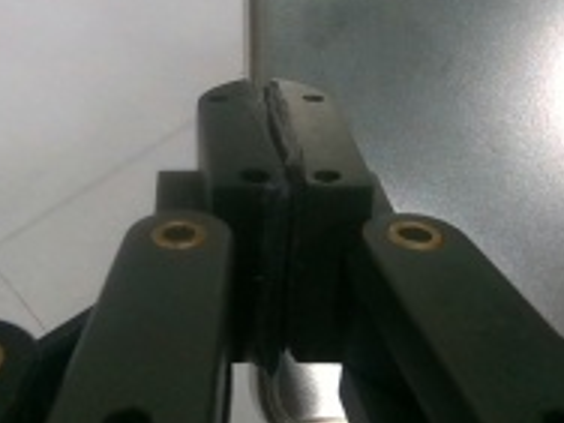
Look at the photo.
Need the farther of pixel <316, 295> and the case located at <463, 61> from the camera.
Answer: Looks like the case located at <463, 61>.
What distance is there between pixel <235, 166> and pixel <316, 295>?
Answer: That's roughly 2.0 cm.
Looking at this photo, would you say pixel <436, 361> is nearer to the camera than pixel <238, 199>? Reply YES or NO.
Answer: YES.
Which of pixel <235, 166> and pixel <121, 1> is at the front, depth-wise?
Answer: Pixel <235, 166> is in front.
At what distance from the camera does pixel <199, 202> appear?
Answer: It's about 9.1 cm away.
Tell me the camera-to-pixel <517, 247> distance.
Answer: About 13.9 cm.
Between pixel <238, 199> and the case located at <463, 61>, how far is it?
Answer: Around 8.1 cm.
